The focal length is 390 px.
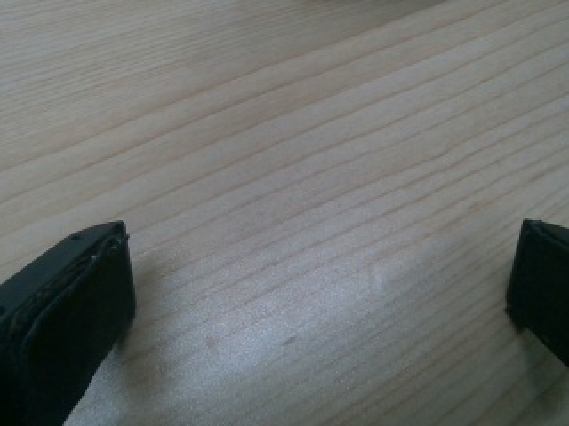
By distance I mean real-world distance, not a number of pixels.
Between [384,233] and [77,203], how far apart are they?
9.2cm

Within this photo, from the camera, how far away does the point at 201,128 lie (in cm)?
12.6

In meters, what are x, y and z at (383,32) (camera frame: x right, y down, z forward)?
(0.038, -0.069, 0.148)

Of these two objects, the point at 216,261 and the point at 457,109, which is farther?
the point at 457,109

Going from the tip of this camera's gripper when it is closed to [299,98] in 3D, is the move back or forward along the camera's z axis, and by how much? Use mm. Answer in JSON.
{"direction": "forward", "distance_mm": 20}

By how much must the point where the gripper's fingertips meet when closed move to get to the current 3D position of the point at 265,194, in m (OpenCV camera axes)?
(-0.014, -0.013, 0.004)

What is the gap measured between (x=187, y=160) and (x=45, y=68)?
0.217ft

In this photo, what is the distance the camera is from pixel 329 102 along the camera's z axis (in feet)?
0.438

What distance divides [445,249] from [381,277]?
22 mm

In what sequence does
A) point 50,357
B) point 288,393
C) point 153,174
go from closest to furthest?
point 50,357 → point 288,393 → point 153,174

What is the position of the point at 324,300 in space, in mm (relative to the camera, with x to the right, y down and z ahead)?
(11, 24, 106)

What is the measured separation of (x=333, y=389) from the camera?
0.097 meters

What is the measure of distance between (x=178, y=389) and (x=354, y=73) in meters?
0.116

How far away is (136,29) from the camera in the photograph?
145 millimetres

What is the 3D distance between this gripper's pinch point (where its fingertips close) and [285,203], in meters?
0.014

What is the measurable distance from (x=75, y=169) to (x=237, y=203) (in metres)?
0.052

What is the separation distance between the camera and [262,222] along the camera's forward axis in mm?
114

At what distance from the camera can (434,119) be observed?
0.133 m

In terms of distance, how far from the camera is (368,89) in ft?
0.448

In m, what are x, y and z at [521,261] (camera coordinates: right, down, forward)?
(0.054, 0.011, 0.088)

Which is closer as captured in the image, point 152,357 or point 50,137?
point 152,357

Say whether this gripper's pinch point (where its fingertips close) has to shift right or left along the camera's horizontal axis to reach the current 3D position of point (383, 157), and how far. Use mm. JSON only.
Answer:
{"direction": "right", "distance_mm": 24}

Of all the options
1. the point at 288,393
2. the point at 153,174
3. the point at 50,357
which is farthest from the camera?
the point at 153,174

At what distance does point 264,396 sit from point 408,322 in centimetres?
4.3

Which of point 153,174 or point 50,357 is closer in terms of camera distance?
point 50,357

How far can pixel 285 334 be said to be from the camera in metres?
0.102

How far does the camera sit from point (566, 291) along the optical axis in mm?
77
